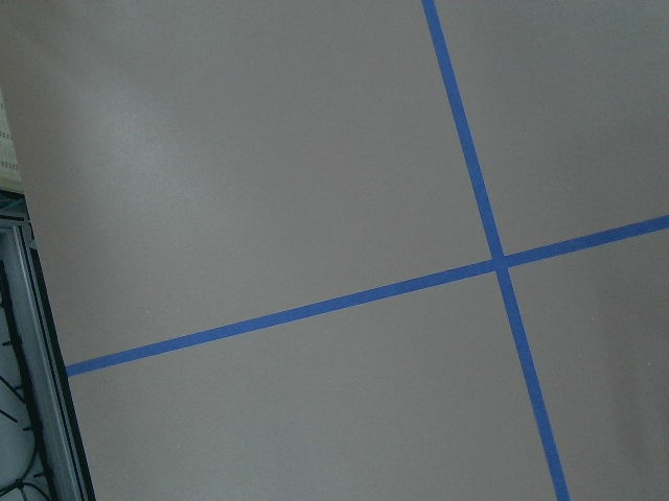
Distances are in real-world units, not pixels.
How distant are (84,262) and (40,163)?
0.334 feet

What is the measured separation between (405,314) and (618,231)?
0.18 meters

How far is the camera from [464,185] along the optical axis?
401 millimetres

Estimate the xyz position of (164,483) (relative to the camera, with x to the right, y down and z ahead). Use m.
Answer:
(-0.150, 0.203, 0.427)

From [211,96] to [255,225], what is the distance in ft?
0.40

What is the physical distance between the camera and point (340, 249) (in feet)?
1.35

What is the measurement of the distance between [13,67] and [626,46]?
0.54 m

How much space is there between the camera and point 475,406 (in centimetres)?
39.7

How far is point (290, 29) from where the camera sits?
0.42 meters

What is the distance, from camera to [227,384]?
0.42 meters

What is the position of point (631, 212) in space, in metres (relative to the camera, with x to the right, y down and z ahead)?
(0.236, -0.033, 0.385)

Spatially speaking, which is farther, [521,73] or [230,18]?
[230,18]

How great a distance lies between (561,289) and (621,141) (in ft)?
0.42

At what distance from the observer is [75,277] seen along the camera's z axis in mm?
440

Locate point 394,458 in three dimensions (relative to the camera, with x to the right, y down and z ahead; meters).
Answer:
(0.050, 0.171, 0.404)

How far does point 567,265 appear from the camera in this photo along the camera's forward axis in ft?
1.28

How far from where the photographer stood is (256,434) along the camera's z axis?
418 millimetres

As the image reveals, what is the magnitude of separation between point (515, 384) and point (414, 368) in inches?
3.22

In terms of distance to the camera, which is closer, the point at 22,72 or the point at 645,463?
the point at 645,463

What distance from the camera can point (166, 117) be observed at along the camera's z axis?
0.43m

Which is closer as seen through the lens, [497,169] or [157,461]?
[497,169]
